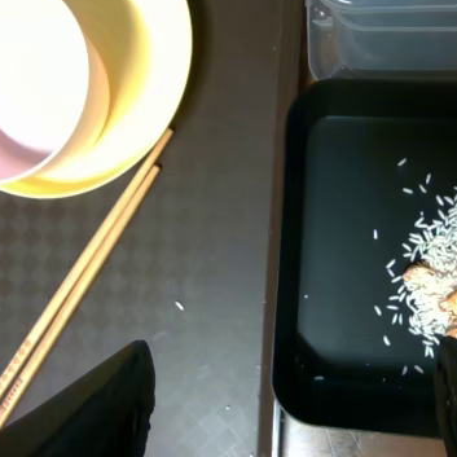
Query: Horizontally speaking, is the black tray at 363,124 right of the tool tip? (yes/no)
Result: yes
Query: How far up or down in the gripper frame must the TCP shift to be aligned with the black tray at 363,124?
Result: up by 18 mm
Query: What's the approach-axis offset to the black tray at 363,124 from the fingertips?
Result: 191 mm
